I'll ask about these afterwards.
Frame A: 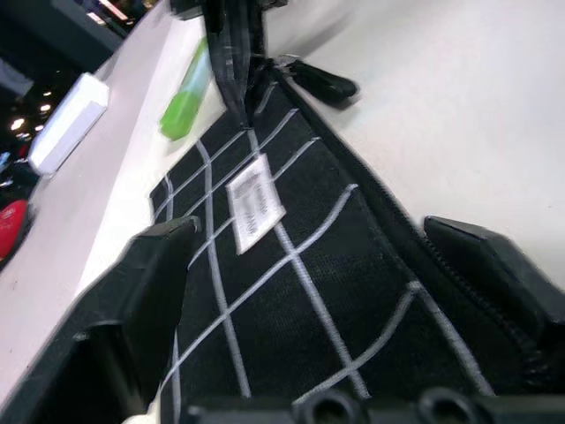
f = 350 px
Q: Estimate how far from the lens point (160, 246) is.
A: 76mm
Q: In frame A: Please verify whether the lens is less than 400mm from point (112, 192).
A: yes
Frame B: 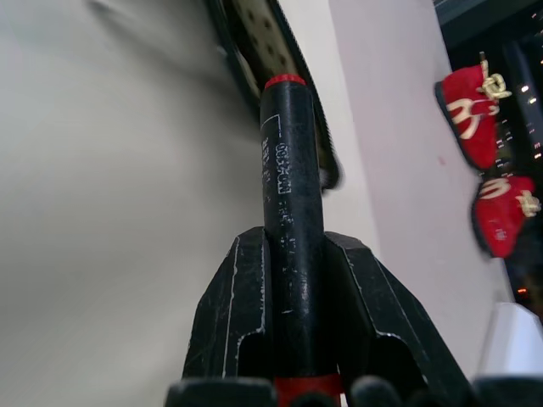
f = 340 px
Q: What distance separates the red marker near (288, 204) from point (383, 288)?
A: 35mm
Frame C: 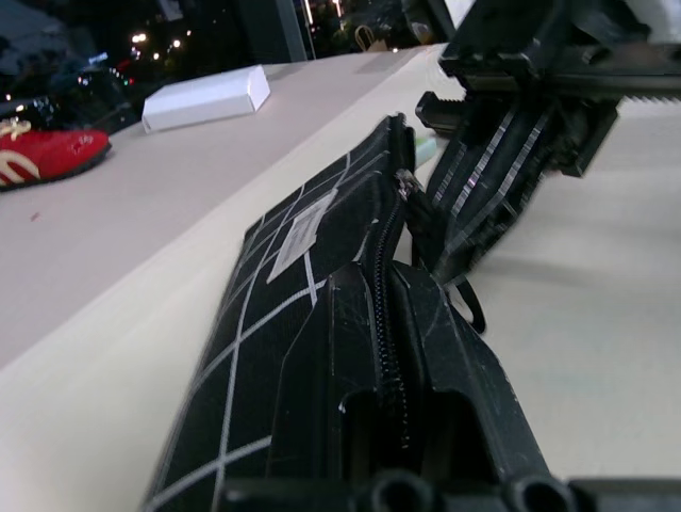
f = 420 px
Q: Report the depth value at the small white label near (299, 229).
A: 161mm
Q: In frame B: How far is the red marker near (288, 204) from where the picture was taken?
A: 92mm
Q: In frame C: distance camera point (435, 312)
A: 73mm
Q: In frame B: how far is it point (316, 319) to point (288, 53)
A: 106mm
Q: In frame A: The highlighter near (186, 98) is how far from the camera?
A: 275mm
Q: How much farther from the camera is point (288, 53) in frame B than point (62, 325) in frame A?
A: 76mm
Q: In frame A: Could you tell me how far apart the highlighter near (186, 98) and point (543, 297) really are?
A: 268mm
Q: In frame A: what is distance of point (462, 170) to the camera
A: 110mm
